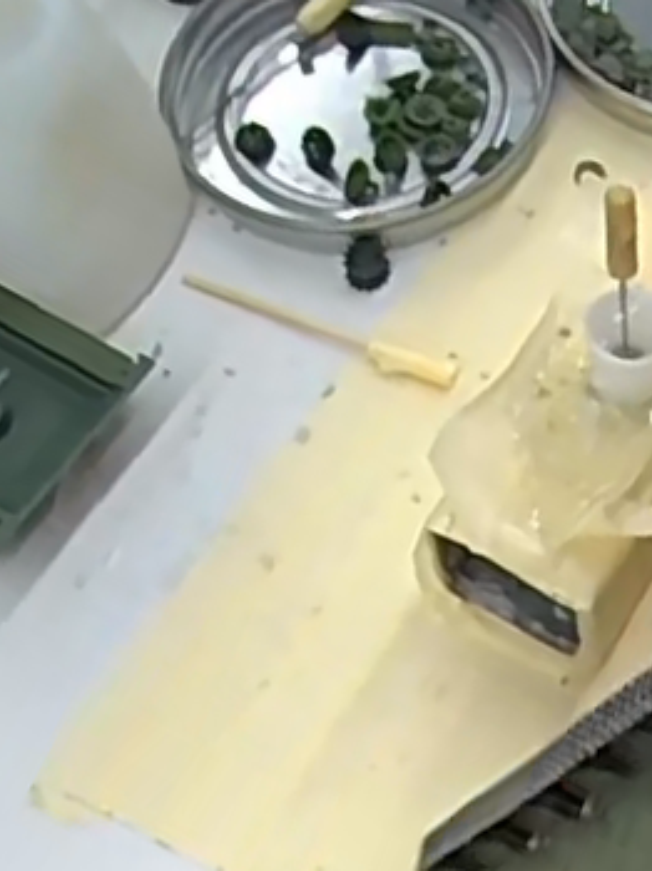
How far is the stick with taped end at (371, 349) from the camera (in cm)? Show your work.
Edges: (184, 283), (458, 375)
Real span ~ 5.6 cm
Span in pixels = sqrt((458 - 184)**2 + (375 - 283)**2) = 289 px
Focal length ~ 1490 px
Distance = focal length * real span / span in pixels = 1490 * 5.6 / 289 = 28.9 cm
